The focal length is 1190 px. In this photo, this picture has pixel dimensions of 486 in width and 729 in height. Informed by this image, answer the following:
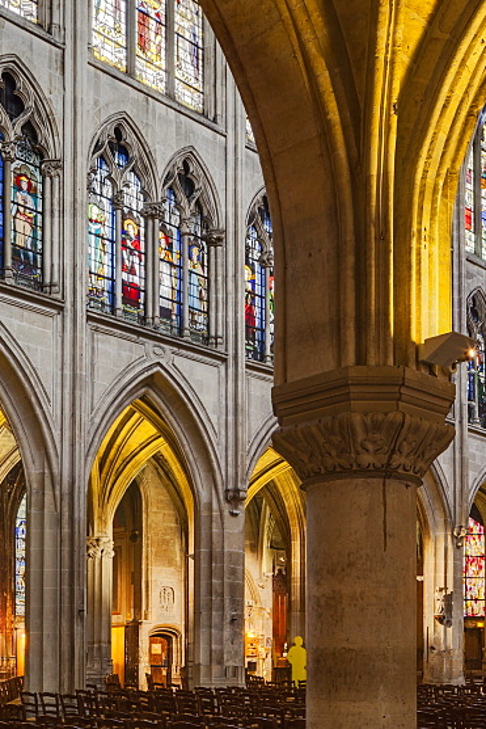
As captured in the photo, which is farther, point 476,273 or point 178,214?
point 476,273

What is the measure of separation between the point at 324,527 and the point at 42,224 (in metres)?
16.1

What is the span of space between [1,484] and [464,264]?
14401 mm

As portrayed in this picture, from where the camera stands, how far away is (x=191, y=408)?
26261 millimetres

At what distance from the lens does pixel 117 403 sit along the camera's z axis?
79.2 ft

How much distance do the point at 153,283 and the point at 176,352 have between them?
5.10 ft

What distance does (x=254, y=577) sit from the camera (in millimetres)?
38460

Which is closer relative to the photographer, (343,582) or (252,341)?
(343,582)

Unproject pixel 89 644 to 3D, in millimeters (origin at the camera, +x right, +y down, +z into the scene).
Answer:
(-4011, 7333, 30830)

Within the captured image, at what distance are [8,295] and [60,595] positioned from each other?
224 inches

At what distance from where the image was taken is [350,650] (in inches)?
320

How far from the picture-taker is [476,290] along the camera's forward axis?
34.7 m

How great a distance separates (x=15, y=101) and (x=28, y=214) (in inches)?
88.3

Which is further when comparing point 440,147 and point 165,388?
point 165,388

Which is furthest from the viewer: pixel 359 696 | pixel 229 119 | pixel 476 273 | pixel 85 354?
pixel 476 273

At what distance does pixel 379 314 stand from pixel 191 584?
65.1ft

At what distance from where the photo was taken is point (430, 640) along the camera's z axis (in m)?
31.4

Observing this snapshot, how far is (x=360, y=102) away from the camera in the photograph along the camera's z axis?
890cm

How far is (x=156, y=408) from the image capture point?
26.2m

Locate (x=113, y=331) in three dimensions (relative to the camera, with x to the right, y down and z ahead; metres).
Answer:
(-2.66, -0.68, 24.35)

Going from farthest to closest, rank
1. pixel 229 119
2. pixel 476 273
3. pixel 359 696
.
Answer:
pixel 476 273 > pixel 229 119 > pixel 359 696

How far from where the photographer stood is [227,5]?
8.84 metres

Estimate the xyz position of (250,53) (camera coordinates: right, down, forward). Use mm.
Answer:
(54, -2312, 8963)
